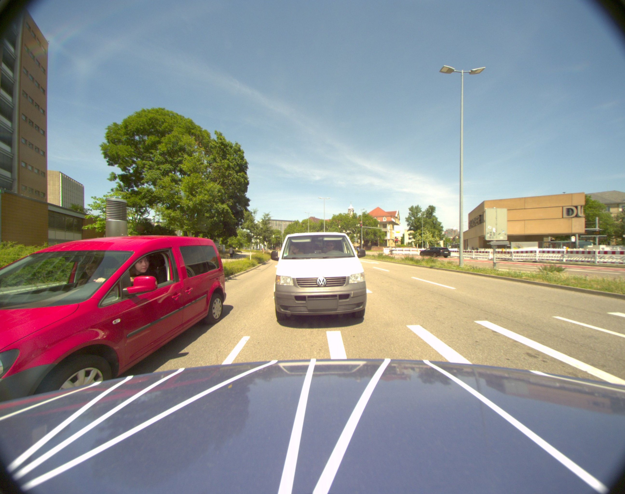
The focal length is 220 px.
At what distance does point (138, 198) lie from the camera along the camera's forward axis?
29.1m

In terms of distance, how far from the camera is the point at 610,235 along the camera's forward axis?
244ft

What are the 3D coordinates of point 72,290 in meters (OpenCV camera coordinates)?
(-3.62, 0.62, 3.29)

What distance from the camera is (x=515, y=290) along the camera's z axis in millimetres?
7625

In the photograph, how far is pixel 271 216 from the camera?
1276 inches

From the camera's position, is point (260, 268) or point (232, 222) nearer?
point (260, 268)

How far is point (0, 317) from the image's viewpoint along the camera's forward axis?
2.18 meters

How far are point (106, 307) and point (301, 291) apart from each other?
255 cm

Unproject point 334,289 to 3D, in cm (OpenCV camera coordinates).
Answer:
(37, 72, 396)

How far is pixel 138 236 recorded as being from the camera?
109 feet

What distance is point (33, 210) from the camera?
1605cm

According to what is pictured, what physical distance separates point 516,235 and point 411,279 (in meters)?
29.7

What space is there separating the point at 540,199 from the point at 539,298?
99.3 ft

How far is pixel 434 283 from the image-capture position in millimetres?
9425

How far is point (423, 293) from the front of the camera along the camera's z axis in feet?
24.6

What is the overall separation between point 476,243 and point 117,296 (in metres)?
42.7

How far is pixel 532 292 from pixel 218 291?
9.63 m

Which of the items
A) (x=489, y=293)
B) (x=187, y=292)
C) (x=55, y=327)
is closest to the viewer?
(x=55, y=327)

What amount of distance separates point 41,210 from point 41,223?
99cm

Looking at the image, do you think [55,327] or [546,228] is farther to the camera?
[546,228]

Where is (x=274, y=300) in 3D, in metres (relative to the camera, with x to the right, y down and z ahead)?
(-0.73, 0.94, 4.03)

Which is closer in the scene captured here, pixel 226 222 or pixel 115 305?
pixel 115 305

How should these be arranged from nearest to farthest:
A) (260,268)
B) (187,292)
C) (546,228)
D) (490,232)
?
(187,292)
(490,232)
(260,268)
(546,228)
